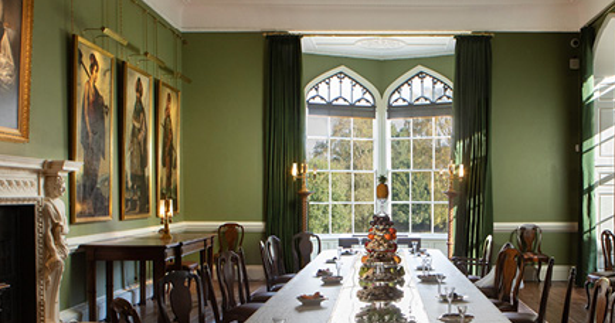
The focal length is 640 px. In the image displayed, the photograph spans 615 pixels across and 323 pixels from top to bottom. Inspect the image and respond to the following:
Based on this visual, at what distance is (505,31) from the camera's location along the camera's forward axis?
10.2 metres

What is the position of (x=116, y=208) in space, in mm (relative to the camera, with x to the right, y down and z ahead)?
(-2244, 562, 7889)

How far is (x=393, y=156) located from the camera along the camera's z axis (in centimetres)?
1306

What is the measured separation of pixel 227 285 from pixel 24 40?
113 inches

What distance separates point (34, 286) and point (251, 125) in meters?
5.25

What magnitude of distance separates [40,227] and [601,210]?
7.95 metres

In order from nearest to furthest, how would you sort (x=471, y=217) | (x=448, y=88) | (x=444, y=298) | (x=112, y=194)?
(x=444, y=298) < (x=112, y=194) < (x=471, y=217) < (x=448, y=88)

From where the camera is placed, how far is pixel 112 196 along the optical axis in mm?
7766

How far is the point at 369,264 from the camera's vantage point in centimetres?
452

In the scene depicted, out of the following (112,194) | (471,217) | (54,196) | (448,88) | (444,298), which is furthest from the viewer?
(448,88)

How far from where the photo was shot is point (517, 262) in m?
4.96

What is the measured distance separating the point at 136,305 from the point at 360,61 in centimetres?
690

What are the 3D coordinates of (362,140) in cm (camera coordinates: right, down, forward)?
(114, -43, 1313)

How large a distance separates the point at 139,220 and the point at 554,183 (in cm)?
641

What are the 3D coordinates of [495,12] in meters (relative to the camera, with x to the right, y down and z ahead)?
(3.10, -2.47, 10.22)

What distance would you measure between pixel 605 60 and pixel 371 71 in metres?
4.92

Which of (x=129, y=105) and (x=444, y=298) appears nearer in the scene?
(x=444, y=298)

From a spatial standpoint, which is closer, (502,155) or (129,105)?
(129,105)

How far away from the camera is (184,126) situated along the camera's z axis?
10.7 meters

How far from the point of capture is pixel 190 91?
1074cm

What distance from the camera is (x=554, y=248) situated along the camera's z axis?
33.0ft

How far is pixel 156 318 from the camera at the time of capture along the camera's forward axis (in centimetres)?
753

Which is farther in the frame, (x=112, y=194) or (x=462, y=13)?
(x=462, y=13)
